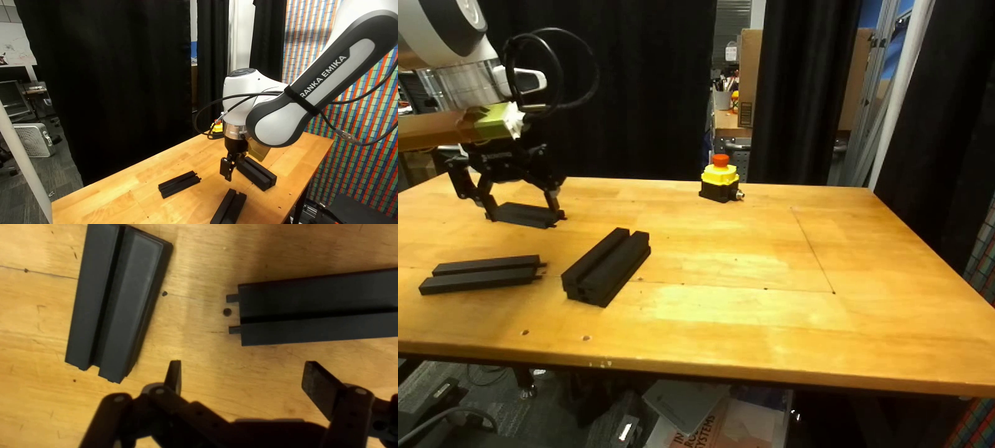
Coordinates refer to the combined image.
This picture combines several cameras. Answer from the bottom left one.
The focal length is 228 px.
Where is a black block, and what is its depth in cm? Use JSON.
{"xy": [317, 298], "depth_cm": 21.8}
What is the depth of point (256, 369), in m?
0.268
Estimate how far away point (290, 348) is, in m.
0.251
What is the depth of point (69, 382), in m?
0.312
